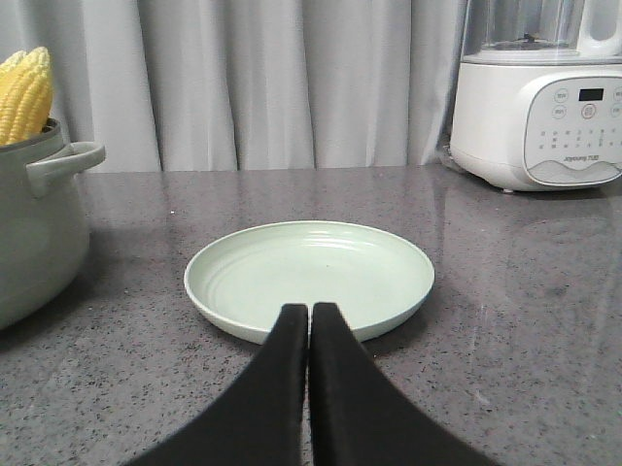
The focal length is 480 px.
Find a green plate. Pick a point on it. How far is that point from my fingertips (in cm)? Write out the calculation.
Where the fingertips would meet: pixel (315, 339), depth ≈ 12.0 cm
Green plate: pixel (293, 267), depth ≈ 42.9 cm
Forward = object depth − fingertip depth = 42.9 − 12.0 = 30.9 cm
Right of the fingertips ≈ -2.0 cm
Down from the fingertips ≈ 1.3 cm
Distance = √(forward² + right² + down²) = √(30.9² + (-2.0)² + 1.3²) = 31.0 cm
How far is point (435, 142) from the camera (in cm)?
78.3
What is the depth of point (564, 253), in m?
0.472
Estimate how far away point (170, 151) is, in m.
0.786
